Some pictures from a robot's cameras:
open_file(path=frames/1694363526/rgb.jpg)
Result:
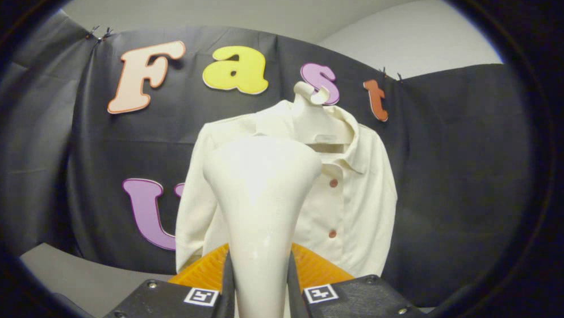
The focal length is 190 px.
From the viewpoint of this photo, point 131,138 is 42 centimeters away.
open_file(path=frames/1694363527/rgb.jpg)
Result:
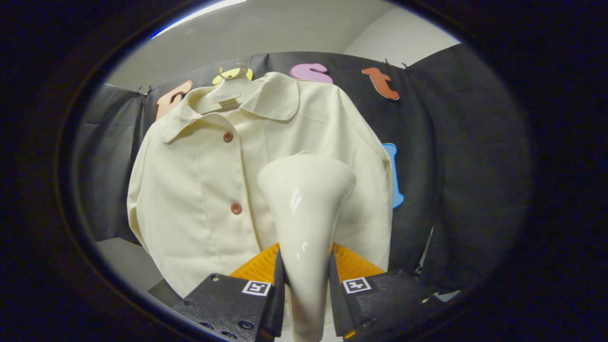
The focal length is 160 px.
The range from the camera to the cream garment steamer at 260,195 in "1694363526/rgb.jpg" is 11 centimeters.
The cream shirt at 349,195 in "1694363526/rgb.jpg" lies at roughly 29 centimeters from the camera.
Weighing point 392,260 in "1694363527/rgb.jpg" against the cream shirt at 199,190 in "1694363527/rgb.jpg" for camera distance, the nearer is the cream shirt at 199,190 in "1694363527/rgb.jpg".
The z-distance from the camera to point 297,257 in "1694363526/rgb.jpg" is 11 centimeters.
